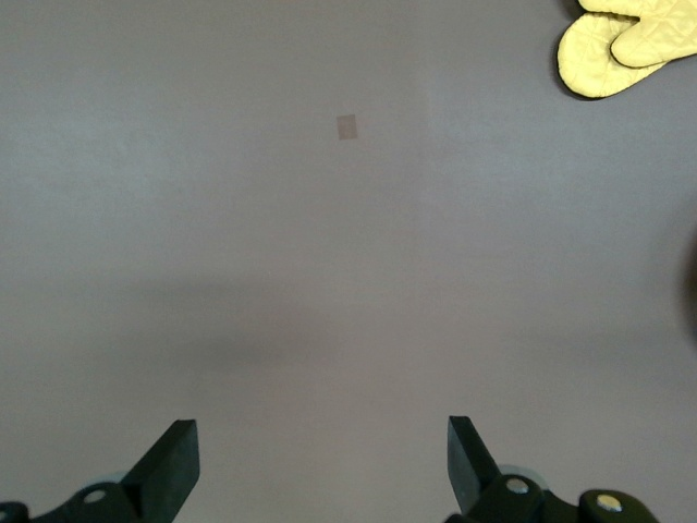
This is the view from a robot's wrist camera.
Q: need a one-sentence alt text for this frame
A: Open dark gripper over a mostly empty grey surface, with yellow quilted oven mitts in the top right corner.
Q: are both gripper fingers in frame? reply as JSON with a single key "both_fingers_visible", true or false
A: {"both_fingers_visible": true}
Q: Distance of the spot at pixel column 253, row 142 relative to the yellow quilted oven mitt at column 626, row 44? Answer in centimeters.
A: 46.0
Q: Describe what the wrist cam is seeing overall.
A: A mostly bare grey surface, with yellow quilted oven mitts partly in view at the top right and a small tan square mark near the upper middle. Two dark gripper fingers stick in from the bottom edge, spread apart with nothing between them. There's also a dark shadow or blurry shape at the right edge.
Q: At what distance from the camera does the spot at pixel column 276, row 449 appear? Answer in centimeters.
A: 60.2
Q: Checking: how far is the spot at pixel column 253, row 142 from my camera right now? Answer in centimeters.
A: 54.1
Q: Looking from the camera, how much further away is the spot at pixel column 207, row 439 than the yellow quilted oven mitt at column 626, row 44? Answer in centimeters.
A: 11.7
